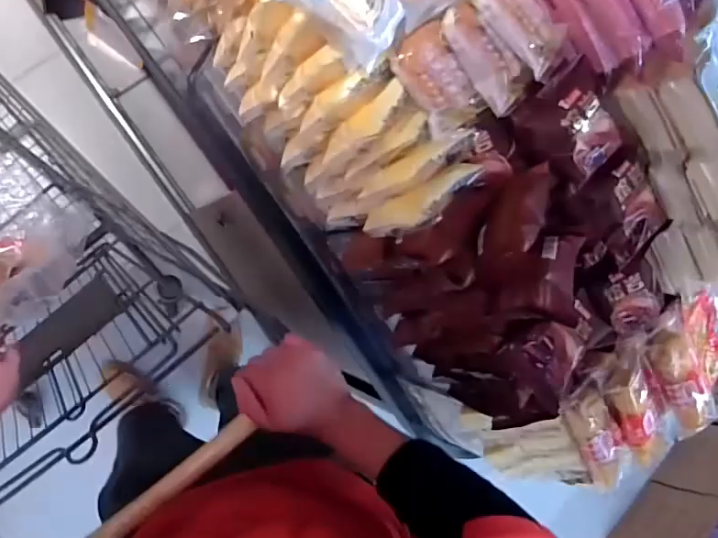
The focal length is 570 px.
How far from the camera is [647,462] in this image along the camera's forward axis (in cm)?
71.2

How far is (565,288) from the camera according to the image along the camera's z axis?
580 mm

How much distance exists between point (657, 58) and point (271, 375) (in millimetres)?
528

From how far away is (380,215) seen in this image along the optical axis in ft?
2.004

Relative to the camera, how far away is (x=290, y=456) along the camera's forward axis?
2.059 feet

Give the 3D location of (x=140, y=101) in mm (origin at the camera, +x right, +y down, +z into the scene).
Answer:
(-585, -457, 1405)

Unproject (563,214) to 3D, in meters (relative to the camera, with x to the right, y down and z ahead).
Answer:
(0.234, -0.053, 0.608)

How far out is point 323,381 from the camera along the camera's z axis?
611 mm

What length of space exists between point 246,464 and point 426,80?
0.450 m

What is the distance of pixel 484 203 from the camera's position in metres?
0.610

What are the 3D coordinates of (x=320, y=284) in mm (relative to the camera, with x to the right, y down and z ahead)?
(-63, 25, 930)

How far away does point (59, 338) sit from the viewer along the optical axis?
0.730 metres

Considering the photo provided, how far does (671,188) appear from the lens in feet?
1.864

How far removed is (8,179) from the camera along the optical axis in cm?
90.3
